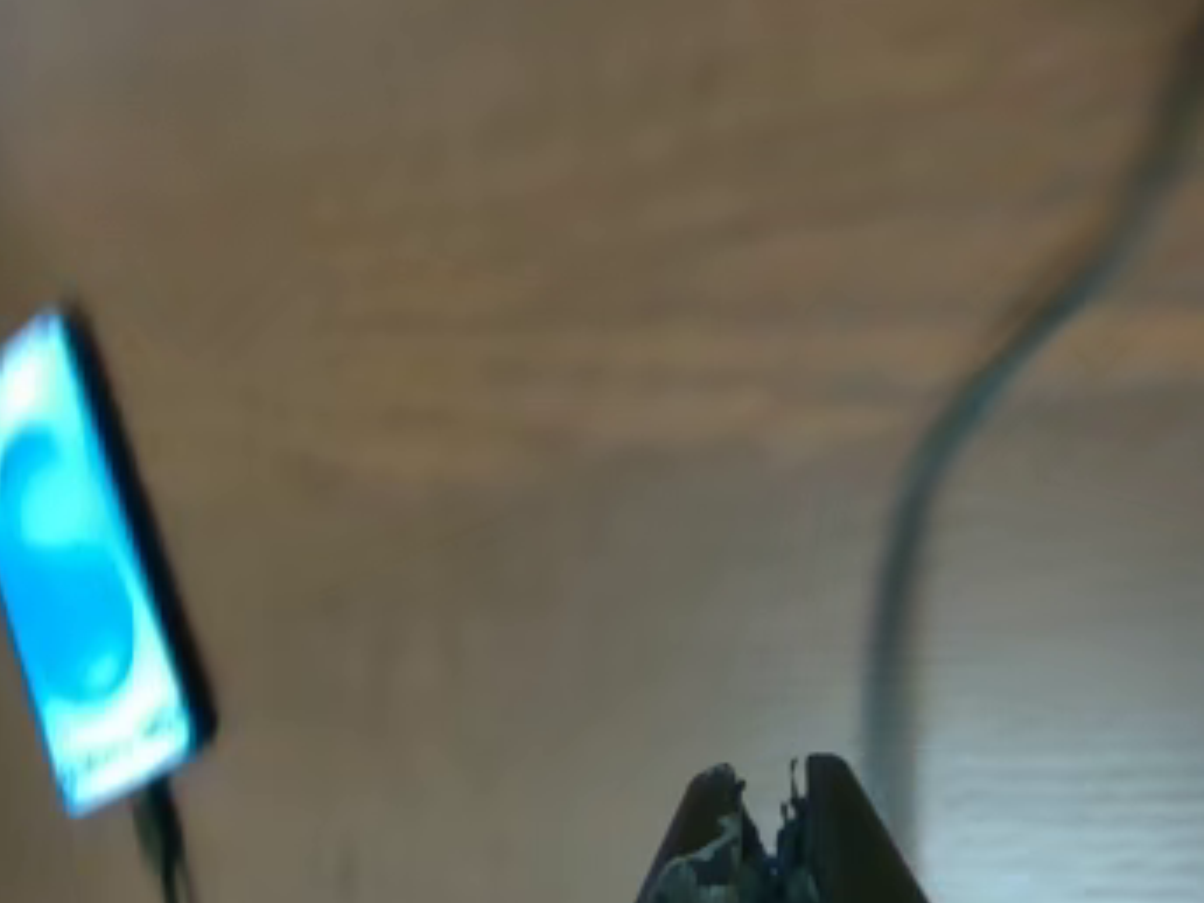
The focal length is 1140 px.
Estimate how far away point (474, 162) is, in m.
0.32
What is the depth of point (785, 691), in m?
0.28
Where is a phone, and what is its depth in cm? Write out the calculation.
Pixel: (61, 509)
Edges: (6, 343), (145, 783)
Size in pixels = sqrt((145 - 6)^2 + (783 - 343)^2) = 461 px
Real size: about 15.8 cm
Distance from the camera = focal length * real size / size in pixels = 1140 * 15.8 / 461 = 39.1 cm
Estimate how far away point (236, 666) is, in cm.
35.7
